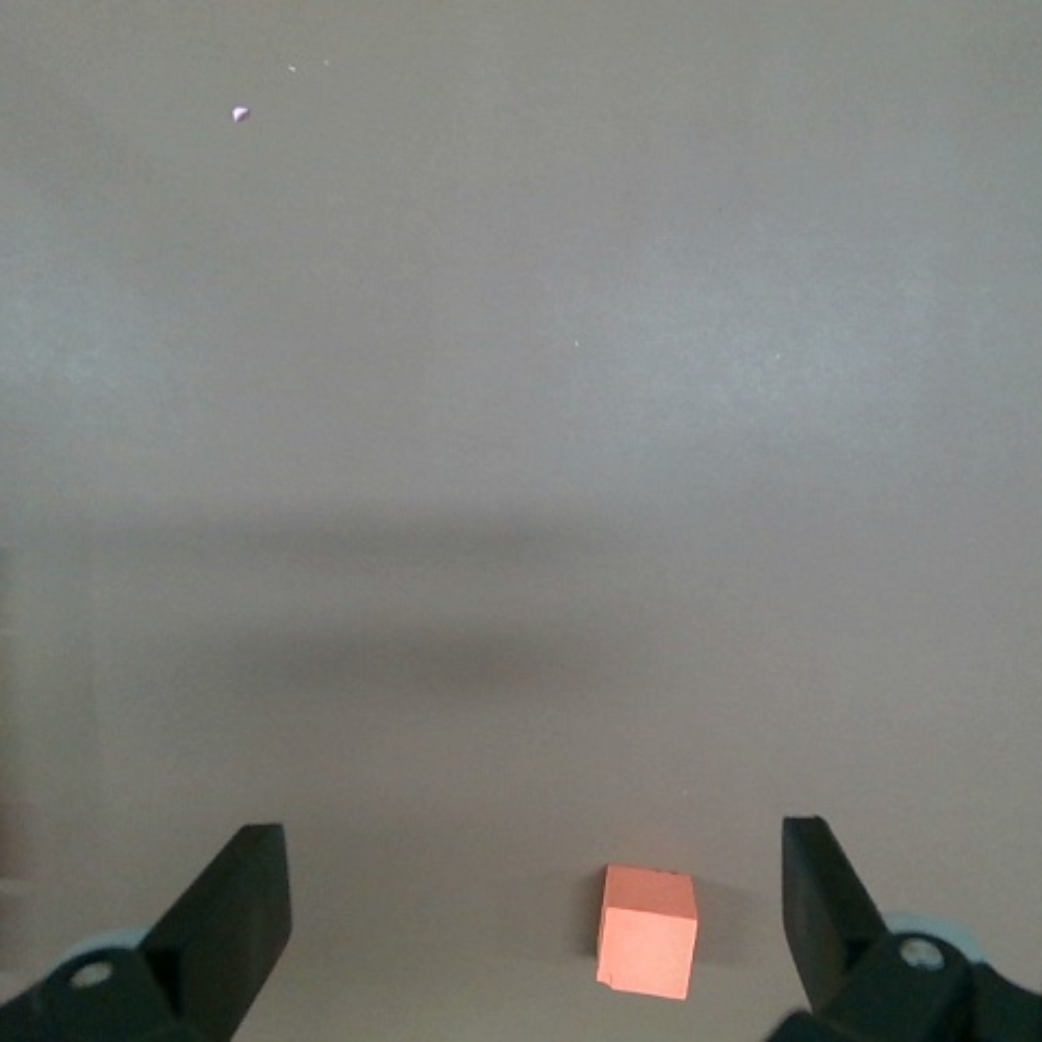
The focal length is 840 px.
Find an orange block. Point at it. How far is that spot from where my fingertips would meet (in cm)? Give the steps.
Where the fingertips would meet: at (538, 830), depth ≈ 16.4 cm
Orange block: at (647, 928), depth ≈ 56.1 cm
Ahead = object depth - fingertip depth = 56.1 - 16.4 = 39.7 cm
Right of the fingertips ≈ 4.7 cm
Down from the fingertips ≈ 21.1 cm
Total distance = √(ahead² + right² + down²) = √(39.7² + 4.7² + 21.1²) = 45.2 cm
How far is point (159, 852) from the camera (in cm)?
62.0
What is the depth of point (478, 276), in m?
0.56
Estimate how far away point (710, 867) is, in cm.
61.3
